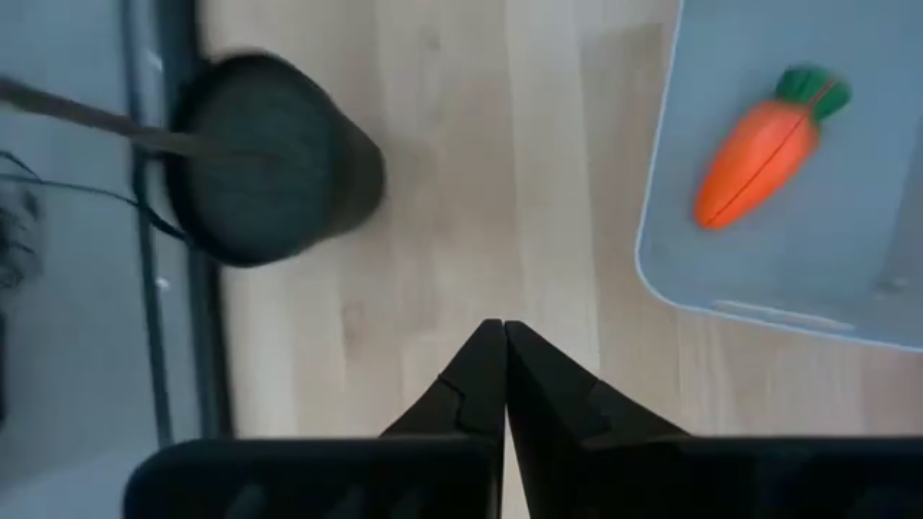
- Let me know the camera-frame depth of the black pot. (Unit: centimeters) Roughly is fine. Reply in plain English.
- About 27 centimetres from the camera.
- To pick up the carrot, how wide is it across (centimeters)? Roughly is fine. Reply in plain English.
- I'd estimate 4 centimetres.
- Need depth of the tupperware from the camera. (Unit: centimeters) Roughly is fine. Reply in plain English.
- 26 centimetres.
